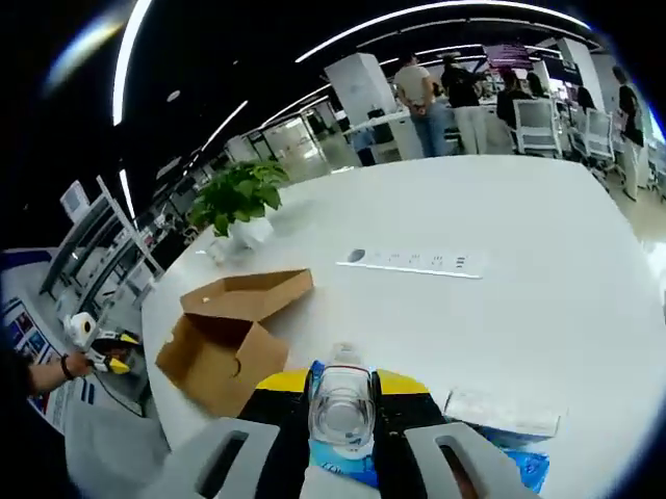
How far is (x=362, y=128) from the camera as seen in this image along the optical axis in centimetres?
297.1

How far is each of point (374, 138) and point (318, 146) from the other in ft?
7.058

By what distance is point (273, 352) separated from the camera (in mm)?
308

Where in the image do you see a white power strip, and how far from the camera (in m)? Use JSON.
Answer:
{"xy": [416, 261], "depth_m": 0.384}

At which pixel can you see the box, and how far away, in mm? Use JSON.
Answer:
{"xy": [223, 333], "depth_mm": 395}

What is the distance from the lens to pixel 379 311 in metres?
0.338

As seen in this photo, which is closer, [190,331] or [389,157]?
[190,331]

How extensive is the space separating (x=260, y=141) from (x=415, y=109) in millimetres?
5033

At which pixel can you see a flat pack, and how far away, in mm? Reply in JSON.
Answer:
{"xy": [500, 414], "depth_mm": 154}

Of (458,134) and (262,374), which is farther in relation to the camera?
(458,134)

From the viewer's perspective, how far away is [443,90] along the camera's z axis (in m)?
1.763

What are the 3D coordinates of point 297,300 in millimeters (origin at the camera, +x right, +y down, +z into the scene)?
(-90, 67, 435)

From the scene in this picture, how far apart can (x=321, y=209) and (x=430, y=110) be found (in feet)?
6.685

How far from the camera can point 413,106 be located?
1836 millimetres

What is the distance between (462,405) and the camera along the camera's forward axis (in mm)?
185

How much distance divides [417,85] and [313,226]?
2154mm

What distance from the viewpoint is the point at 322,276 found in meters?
0.465

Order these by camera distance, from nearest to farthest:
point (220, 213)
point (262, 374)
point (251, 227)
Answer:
point (262, 374), point (220, 213), point (251, 227)

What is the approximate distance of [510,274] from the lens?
273 mm

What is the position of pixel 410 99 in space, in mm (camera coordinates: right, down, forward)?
(741, -1831, 1788)
